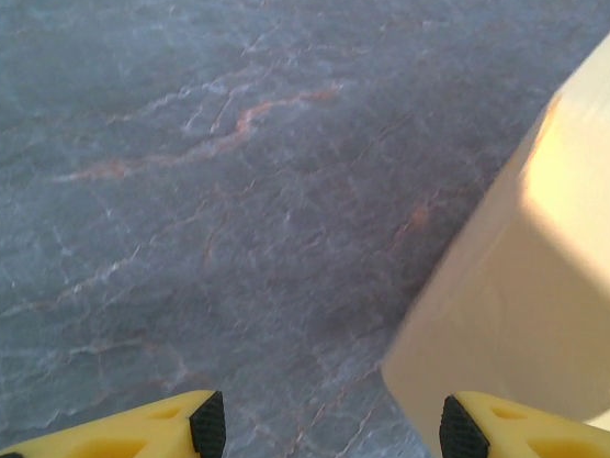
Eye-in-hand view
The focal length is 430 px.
lateral correction for the box located at (554, 263) = right
forward end effector travel left to the box located at (554, 263) (cm) = 2.0
wrist frame vert delta from the tool axis to the box located at (554, 263) (cm) = 2.7 up
